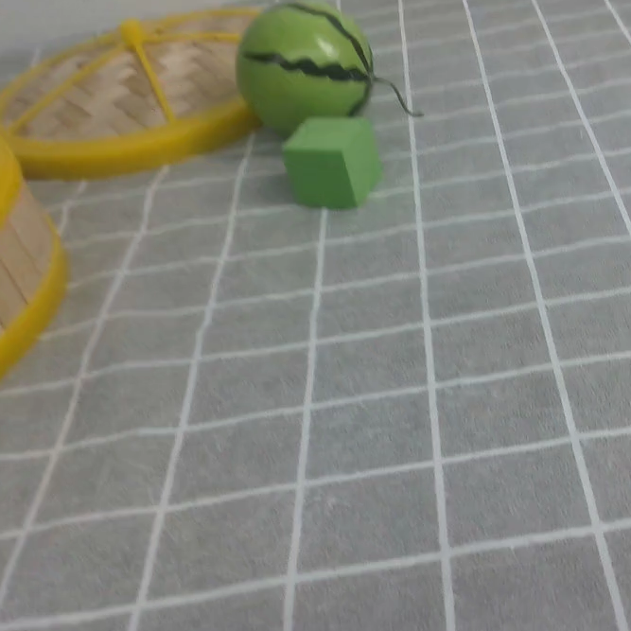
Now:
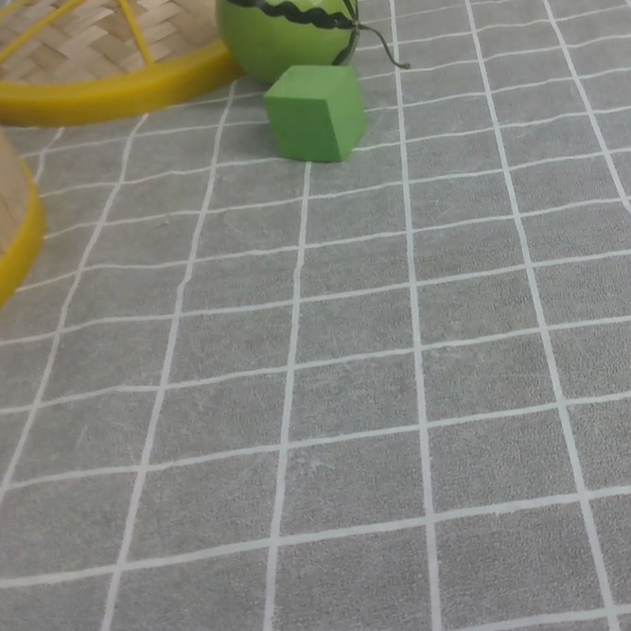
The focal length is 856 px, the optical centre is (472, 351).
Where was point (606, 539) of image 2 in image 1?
[622, 572]
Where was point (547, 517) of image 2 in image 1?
[562, 550]
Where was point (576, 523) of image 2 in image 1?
[591, 556]
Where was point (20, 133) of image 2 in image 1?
[44, 187]
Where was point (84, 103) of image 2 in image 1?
[108, 158]
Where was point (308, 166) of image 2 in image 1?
[324, 213]
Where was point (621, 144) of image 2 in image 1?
[630, 183]
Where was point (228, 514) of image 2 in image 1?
[245, 552]
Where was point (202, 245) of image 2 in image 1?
[221, 291]
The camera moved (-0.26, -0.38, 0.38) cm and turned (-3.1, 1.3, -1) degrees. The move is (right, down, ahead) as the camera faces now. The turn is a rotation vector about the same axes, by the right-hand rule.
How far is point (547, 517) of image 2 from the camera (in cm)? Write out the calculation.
In image 1: (562, 550)
Lens distortion: small
Corrected for the turn = (562, 550) rotated by (3.1, -1.3, 1) degrees = (538, 503)
Disparity in y = 503 - 517 = -14 px
Pixels from centre = 503 - 351 = 152 px
Depth = (focal length * move down - pixels from centre * move ahead) / disparity = (856 * (-0.38) - 152 * 0.38) / (-14) = (-325.28 - 57.76) / (-14) = -383.04 / (-14) = 27.4 cm
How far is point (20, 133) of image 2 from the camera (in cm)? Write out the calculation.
In image 1: (44, 187)
Lens distortion: small
Corrected for the turn = (44, 187) rotated by (3.1, -1.3, 1) degrees = (17, 128)
Disparity in y = 128 - 133 = -5 px, too small to triangulate
Estimated depth ~ 49.2 cm
